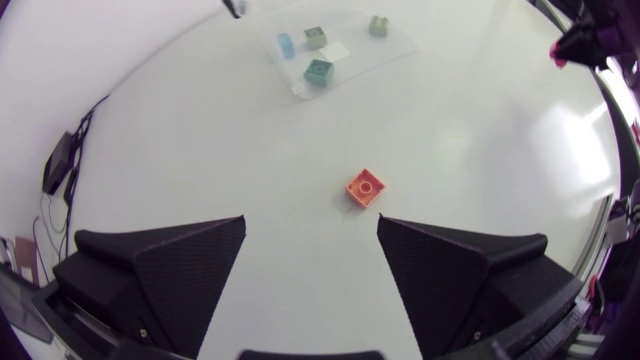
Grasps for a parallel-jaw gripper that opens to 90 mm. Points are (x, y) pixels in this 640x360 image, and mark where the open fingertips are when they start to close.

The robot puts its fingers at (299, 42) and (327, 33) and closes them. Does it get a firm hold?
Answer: Yes

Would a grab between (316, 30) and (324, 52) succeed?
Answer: Yes

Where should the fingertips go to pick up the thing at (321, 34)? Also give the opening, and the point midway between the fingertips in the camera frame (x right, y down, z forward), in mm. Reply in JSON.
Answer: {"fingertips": [[300, 42], [333, 39]], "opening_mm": 56, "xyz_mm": [10, -204, 340]}

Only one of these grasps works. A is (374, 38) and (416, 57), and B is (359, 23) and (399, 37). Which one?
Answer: B

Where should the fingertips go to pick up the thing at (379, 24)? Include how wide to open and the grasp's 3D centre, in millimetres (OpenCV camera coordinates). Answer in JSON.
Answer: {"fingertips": [[365, 25], [393, 33]], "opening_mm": 52, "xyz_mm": [120, -233, 332]}

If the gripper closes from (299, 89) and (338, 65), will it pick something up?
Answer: Yes

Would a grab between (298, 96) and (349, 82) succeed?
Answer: No

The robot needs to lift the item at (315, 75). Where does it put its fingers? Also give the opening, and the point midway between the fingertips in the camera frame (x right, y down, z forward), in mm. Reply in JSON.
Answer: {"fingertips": [[301, 73], [340, 83]], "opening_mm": 61, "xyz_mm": [14, -121, 309]}

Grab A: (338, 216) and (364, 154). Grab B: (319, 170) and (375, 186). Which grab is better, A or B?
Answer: A

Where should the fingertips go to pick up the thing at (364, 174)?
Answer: [[347, 208], [380, 173]]

